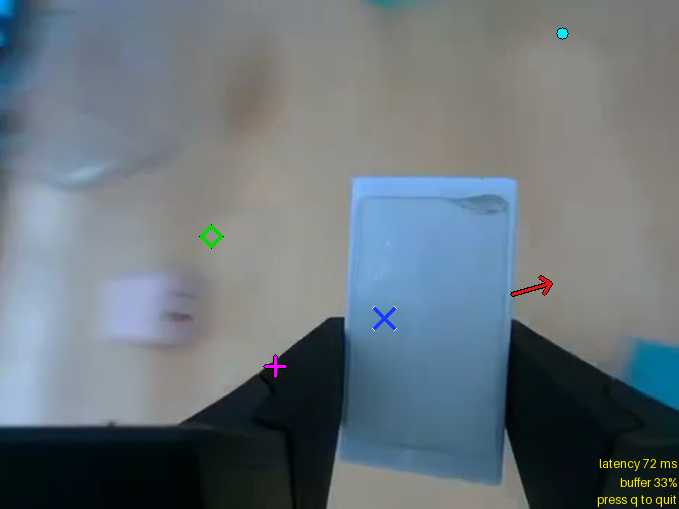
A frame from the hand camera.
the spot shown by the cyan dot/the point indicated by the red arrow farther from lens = spot shown by the cyan dot
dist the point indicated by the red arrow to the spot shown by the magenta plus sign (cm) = 16.0
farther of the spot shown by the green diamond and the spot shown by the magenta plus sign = spot shown by the green diamond
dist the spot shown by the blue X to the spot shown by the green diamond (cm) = 22.0
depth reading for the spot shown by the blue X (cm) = 9.5
